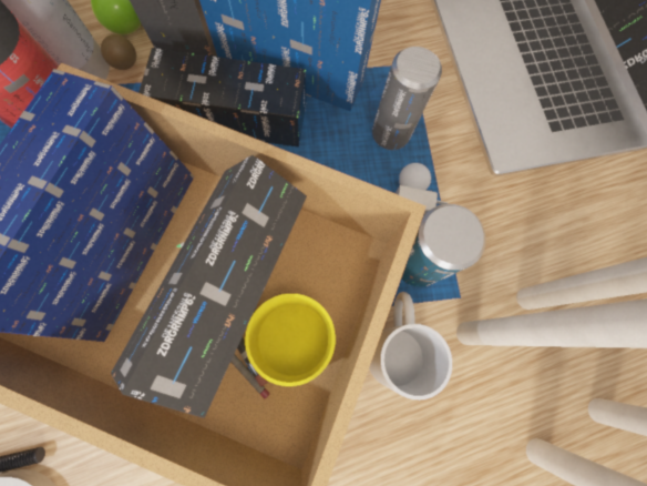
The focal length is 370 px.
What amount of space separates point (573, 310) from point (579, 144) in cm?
35.8

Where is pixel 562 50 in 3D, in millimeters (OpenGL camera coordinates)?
(353, 284, -551)

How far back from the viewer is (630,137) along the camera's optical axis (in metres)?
0.519

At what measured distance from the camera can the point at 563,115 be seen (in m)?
0.522

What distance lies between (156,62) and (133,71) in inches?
4.13

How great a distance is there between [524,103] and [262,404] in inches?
20.84

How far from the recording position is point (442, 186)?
50.0cm

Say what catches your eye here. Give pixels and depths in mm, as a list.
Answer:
- mug [289,340]: 433 mm
- pen [249,376]: 416 mm
- ball [414,176]: 460 mm

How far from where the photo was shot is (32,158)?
307mm

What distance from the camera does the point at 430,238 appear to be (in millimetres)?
352

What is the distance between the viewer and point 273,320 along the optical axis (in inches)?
17.25

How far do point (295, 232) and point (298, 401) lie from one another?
7.86 inches

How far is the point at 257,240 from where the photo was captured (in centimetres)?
33.9

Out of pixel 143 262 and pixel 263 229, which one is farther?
pixel 143 262

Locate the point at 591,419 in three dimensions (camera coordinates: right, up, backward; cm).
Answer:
(31.3, -20.7, -43.1)

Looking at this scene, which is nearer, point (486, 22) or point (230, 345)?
point (230, 345)

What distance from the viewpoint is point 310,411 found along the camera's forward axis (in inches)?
16.44
